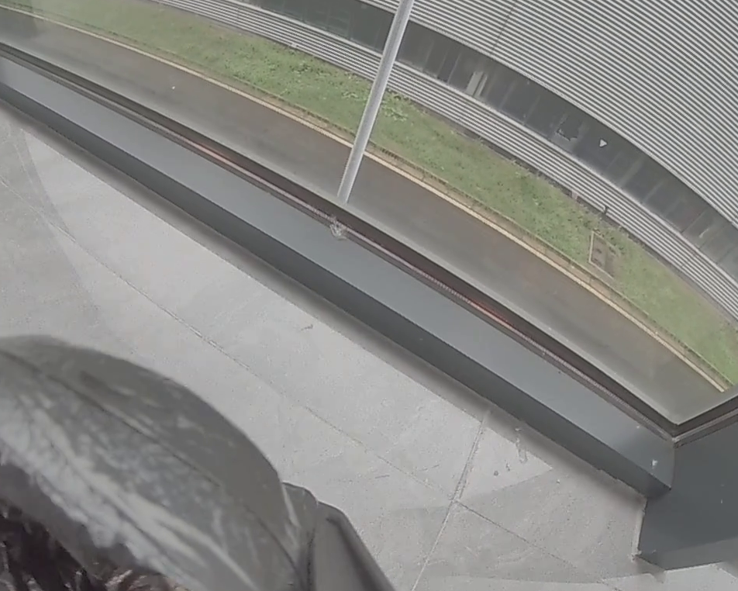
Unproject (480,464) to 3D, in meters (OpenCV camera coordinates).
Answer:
(0.120, 0.176, 0.405)

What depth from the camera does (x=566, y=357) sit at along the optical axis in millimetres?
457

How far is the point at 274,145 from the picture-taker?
44.3 cm

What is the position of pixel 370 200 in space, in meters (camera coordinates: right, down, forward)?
(0.003, -0.105, 0.447)

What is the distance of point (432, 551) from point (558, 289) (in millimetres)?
309

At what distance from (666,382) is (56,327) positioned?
69.0 cm

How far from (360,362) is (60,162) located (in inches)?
19.31

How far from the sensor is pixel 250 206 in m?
0.441

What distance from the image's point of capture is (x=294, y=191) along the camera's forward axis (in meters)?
0.468

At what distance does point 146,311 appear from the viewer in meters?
0.377

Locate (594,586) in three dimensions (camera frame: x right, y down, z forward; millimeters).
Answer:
(262, 315, 365)

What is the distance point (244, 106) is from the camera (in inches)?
16.68

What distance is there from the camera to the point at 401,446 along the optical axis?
390 millimetres

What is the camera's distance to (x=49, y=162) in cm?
43.6

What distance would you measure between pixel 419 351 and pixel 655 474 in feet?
1.080

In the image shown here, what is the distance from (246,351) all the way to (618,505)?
1.561ft

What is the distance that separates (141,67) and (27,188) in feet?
0.746

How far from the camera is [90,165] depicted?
0.454 m
